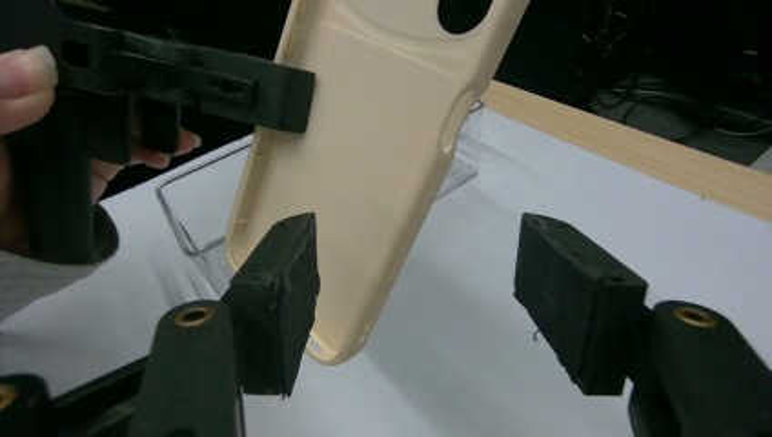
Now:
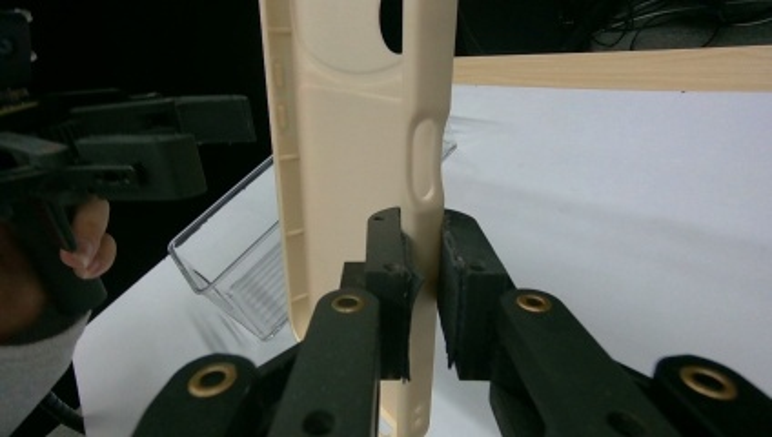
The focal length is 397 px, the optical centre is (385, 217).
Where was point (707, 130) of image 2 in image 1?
[719, 243]
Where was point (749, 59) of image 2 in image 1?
[759, 184]
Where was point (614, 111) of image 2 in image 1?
[637, 194]
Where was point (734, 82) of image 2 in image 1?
[743, 203]
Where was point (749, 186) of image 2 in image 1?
[747, 312]
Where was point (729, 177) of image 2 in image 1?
[731, 297]
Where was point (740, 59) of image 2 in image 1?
[752, 181]
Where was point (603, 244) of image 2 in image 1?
hidden
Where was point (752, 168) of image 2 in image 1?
[753, 295]
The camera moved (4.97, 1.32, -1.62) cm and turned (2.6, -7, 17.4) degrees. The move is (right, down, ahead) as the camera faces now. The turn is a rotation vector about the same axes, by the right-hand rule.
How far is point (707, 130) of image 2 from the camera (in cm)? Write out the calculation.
Match in image 1: (719, 243)
Lens distortion: small
With the camera's turn undone = (719, 243) rotated by (-2.6, 7, -17.4) degrees = (804, 144)
Parallax in x = 804 − 707 = 97 px
Pixels from centre = 804 − 385 = 419 px
Depth = (focal length × move right − pixels from centre × move ahead) / parallax = (397 × 4.97 − 419 × (-1.62)) / 97 = (1973.09 − (-678.78)) / 97 = 2651.87 / 97 = 27.3 cm
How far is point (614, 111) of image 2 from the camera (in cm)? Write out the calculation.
Match in image 1: (637, 194)
Lens distortion: small
With the camera's turn undone = (637, 194) rotated by (-2.6, 7, -17.4) degrees = (691, 122)
Parallax in x = 691 − 614 = 77 px
Pixels from centre = 691 − 385 = 306 px
Depth = (focal length × move right − pixels from centre × move ahead) / parallax = (397 × 4.97 − 306 × (-1.62)) / 77 = (1973.09 − (-495.72)) / 77 = 2468.81 / 77 = 32.1 cm
